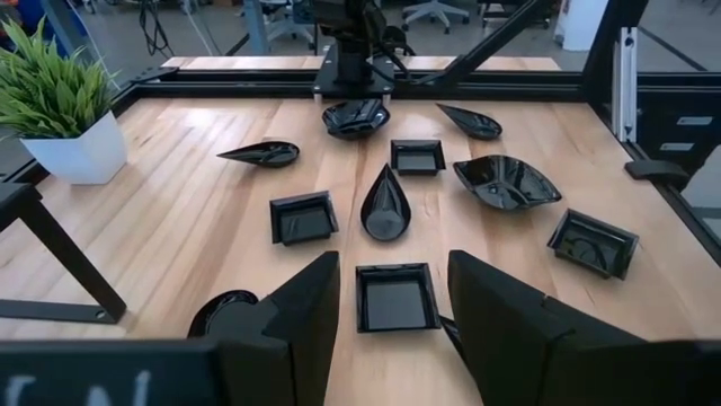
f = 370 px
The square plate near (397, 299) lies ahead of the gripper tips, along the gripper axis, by 156 mm.
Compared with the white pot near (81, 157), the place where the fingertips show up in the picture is lower.
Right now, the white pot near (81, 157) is 442 mm from the gripper tips.
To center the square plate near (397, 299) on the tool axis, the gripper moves 16 mm right and 116 mm down.
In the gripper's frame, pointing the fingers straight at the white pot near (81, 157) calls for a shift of 325 mm left and 30 mm down.
